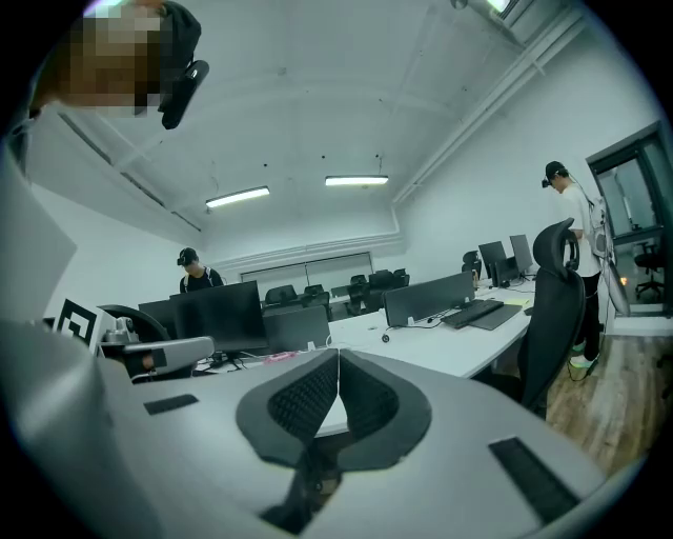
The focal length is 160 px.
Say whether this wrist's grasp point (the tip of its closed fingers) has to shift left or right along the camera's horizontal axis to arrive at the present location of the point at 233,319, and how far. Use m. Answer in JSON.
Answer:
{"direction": "left", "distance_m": 0.552}

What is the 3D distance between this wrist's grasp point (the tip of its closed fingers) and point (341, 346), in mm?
852

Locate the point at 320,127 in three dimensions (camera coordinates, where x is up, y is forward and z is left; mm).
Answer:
(2215, 1975, 311)

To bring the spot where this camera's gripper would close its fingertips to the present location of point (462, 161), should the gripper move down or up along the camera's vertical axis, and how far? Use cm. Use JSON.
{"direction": "up", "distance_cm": 185.0}

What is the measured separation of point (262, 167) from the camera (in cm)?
248.1

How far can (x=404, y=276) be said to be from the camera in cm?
331.6

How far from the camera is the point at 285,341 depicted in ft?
2.835

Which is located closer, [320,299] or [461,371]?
[461,371]

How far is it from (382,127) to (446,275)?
2927 millimetres

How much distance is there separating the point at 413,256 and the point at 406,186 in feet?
5.497

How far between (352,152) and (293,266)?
2.918 m

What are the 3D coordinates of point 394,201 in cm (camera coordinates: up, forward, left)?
(174.9, 372.5, -137.6)

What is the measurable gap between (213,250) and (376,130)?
14.183 ft

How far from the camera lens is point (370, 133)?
7.130 ft

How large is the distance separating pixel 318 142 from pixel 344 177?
75.6cm

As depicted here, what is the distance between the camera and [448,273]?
276.2 centimetres

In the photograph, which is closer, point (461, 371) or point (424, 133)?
point (461, 371)

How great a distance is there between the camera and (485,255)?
131.0 cm

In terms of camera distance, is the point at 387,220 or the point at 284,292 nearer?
the point at 284,292

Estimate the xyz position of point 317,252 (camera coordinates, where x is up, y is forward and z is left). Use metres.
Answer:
(0.434, 3.640, 0.536)

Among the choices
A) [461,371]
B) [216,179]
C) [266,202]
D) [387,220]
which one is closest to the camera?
[461,371]

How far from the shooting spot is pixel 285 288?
163.5 cm

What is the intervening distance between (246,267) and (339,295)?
2347mm

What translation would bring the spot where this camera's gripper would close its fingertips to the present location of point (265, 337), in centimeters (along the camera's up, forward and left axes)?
(-29.1, 64.1, 38.0)

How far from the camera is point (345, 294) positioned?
151.03 inches

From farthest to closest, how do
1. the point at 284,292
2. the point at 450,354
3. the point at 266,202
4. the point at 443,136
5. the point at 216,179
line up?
the point at 266,202, the point at 216,179, the point at 443,136, the point at 284,292, the point at 450,354

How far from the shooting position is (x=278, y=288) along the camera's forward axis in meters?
1.629
